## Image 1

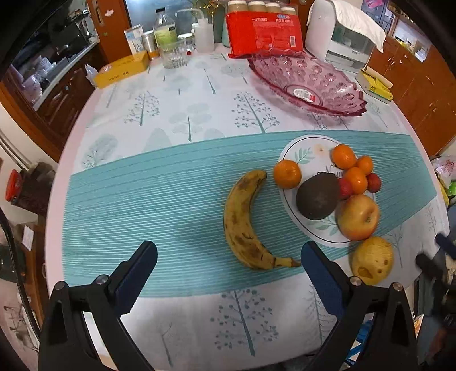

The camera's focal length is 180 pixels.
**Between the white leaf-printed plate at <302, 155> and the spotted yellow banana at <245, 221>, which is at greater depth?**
the white leaf-printed plate

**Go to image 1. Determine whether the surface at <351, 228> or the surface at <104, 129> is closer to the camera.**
the surface at <351, 228>

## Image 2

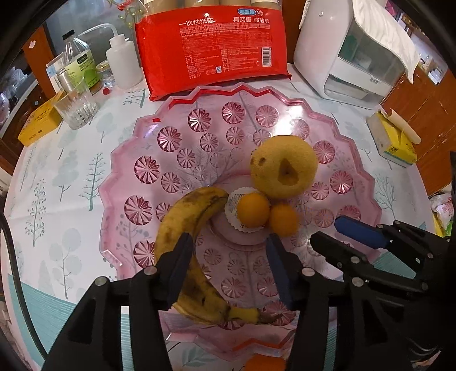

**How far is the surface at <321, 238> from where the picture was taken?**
roughly 124 mm

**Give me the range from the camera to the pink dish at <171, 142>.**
roughly 183 mm

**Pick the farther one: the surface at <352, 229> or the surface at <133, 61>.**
the surface at <133, 61>

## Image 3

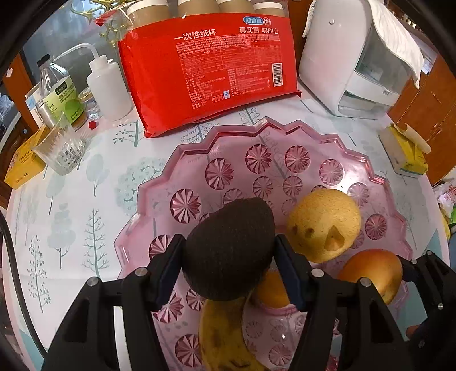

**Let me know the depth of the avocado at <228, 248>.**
roughly 92 mm

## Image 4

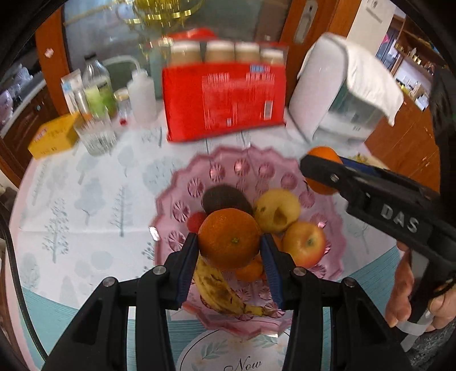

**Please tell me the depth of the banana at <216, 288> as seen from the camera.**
roughly 169 mm

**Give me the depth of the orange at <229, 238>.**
roughly 111 mm

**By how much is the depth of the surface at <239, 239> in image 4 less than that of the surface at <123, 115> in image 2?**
142 mm

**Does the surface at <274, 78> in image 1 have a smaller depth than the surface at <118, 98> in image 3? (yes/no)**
no

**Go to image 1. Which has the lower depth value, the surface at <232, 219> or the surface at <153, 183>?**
the surface at <232, 219>

